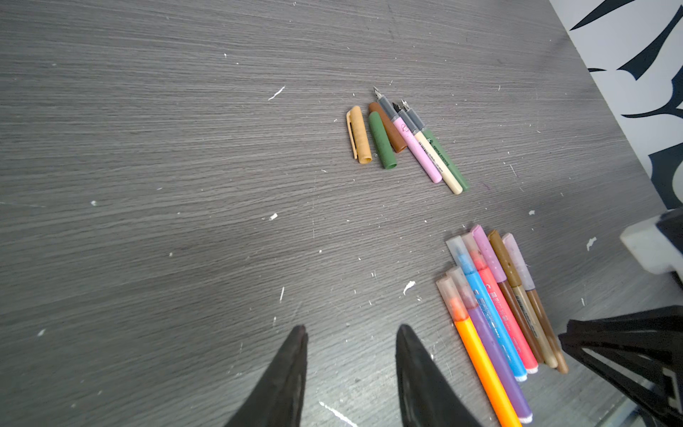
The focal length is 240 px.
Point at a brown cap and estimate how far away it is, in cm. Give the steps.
Location: (397, 141)
Edges: (372, 102), (402, 150)
Size in pixels = sqrt((402 - 372)^2 + (150 - 102)^2) = 57 px
Actual size ≈ 6.0 cm
Distance = focal length * actual size / size in pixels = 240 * 6.0 / 57 = 25.3 cm
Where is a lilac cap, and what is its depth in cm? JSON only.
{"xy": [477, 232], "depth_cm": 25.6}
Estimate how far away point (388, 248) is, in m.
0.226
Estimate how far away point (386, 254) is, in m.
0.224
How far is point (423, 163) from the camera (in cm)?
26.9
